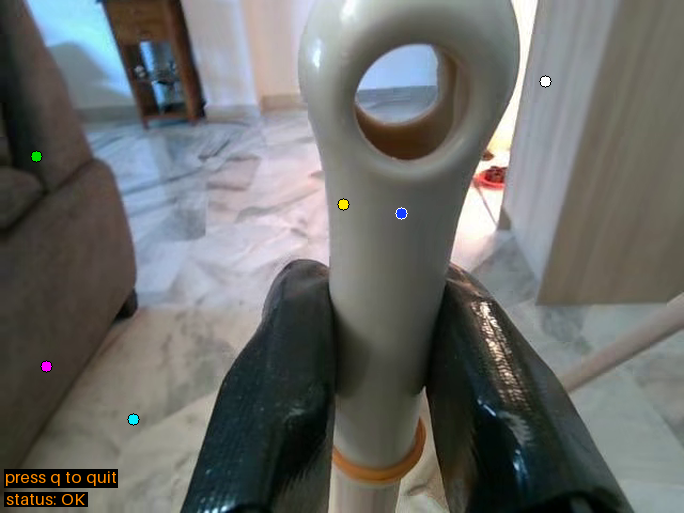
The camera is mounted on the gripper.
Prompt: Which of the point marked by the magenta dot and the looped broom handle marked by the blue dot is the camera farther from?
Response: point marked by the magenta dot

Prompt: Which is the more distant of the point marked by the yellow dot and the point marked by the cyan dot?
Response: point marked by the cyan dot

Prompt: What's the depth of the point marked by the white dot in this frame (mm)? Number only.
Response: 1095

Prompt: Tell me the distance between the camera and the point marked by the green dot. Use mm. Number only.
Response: 863

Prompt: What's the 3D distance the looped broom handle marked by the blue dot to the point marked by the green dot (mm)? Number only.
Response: 1030

